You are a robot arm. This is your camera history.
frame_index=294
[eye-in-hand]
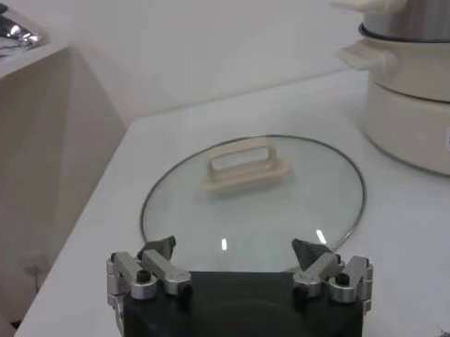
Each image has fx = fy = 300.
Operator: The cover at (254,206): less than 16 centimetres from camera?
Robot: No
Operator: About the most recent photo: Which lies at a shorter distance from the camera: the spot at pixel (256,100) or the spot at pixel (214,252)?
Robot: The spot at pixel (214,252) is closer.
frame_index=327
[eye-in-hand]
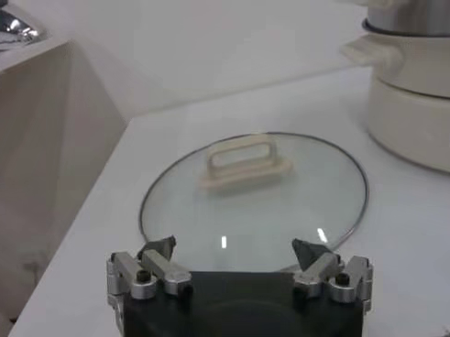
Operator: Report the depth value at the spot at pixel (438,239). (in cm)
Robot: Roughly 26.9 centimetres from the viewpoint.
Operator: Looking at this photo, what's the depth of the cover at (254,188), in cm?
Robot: Approximately 38.1 centimetres.
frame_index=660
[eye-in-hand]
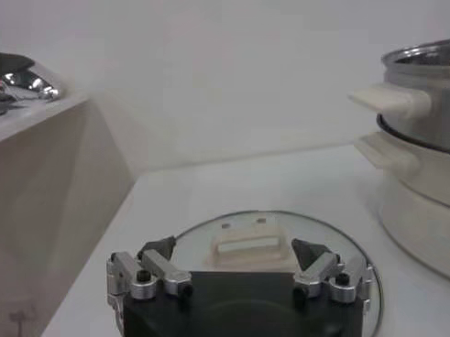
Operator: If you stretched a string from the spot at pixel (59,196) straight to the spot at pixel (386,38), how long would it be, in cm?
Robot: 81.6 centimetres or so.
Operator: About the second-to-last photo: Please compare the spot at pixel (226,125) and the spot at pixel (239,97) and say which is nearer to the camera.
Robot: Closer: the spot at pixel (226,125)
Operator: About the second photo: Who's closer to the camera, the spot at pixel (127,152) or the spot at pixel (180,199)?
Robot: The spot at pixel (180,199) is in front.
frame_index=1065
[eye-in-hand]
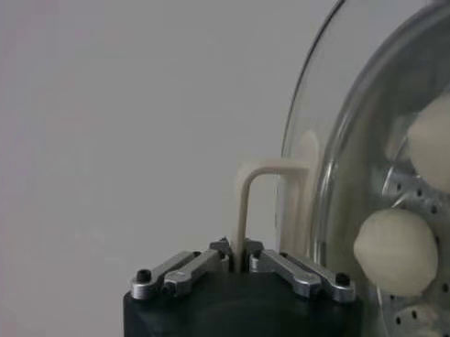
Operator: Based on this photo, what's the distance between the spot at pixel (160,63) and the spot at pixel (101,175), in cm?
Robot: About 20.8 centimetres.
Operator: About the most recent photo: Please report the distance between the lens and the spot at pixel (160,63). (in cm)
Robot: The camera is 48.4 centimetres from the spot at pixel (160,63).
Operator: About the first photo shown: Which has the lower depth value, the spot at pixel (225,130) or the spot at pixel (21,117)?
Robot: I'd say the spot at pixel (225,130).
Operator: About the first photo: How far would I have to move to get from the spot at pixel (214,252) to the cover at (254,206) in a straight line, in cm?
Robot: Approximately 7.8 centimetres.
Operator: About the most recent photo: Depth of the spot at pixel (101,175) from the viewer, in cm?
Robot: Somewhere near 50.1 centimetres.
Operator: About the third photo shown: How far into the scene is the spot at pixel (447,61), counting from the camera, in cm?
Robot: 40.3 centimetres or so.
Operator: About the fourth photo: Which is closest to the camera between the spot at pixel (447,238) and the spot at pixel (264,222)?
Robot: The closer one is the spot at pixel (447,238).
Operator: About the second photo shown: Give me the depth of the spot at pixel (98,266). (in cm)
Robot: 32.7 centimetres or so.
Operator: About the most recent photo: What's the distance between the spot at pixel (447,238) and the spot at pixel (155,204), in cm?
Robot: I get 39.2 centimetres.
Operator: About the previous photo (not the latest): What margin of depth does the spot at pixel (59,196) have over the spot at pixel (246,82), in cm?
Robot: The gap is 12.5 centimetres.
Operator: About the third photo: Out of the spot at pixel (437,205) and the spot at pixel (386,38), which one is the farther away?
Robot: the spot at pixel (386,38)
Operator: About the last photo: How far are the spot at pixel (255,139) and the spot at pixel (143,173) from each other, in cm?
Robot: The distance is about 19.2 centimetres.
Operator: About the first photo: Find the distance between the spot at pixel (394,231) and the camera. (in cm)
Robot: Looks like 29.4 centimetres.
